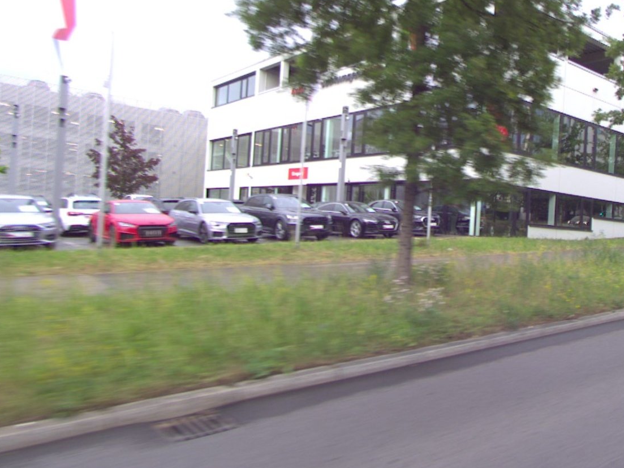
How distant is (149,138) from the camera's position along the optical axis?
195 ft

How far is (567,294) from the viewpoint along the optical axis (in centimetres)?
858

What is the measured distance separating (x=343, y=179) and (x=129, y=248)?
61.5 ft

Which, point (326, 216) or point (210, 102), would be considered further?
point (210, 102)

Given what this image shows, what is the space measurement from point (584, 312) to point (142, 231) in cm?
1287

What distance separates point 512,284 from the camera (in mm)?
9161

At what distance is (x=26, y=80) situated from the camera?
53.5 m

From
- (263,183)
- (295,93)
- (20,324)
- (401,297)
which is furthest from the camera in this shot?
(263,183)

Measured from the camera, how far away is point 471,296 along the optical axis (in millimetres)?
8438

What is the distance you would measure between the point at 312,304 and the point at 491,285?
385 centimetres

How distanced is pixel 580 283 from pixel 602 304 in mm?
1272

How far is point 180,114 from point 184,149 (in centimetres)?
361

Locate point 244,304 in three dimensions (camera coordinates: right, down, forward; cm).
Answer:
(-71, 74, 632)

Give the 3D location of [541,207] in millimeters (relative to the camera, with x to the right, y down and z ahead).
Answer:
(19957, -2196, 46679)

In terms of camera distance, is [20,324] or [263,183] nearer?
[20,324]

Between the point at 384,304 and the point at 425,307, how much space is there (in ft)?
2.24

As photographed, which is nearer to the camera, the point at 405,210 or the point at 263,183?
the point at 405,210

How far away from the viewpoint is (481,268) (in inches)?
406

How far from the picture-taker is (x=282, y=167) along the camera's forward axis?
127 ft

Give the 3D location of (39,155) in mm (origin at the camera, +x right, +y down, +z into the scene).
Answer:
(-24203, -6886, 54329)

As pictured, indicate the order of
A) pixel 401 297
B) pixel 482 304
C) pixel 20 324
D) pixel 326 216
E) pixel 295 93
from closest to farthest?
pixel 20 324, pixel 401 297, pixel 482 304, pixel 295 93, pixel 326 216

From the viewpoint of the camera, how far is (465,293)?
837cm

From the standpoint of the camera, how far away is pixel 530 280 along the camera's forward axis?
9.41 meters
